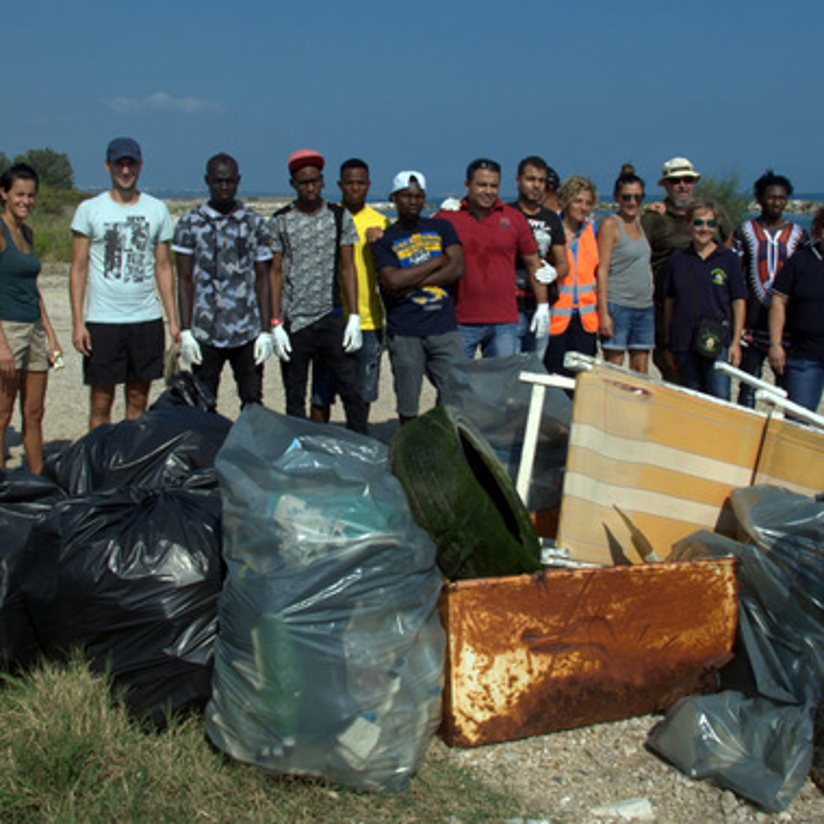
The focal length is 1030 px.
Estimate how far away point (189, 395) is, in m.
4.734
